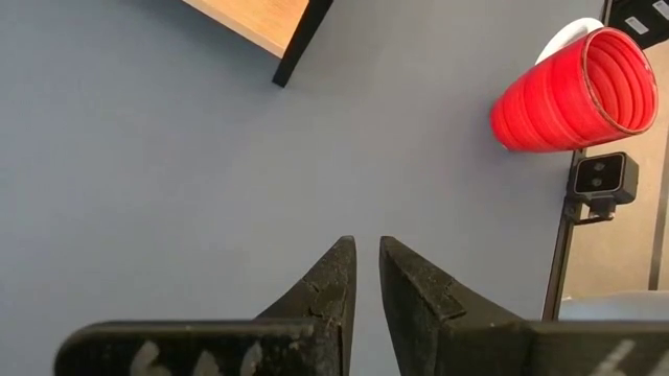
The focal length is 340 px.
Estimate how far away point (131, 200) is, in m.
0.218
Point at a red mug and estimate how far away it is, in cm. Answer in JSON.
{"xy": [575, 92], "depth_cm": 24.6}
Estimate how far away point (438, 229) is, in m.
0.300
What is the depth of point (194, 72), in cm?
24.3
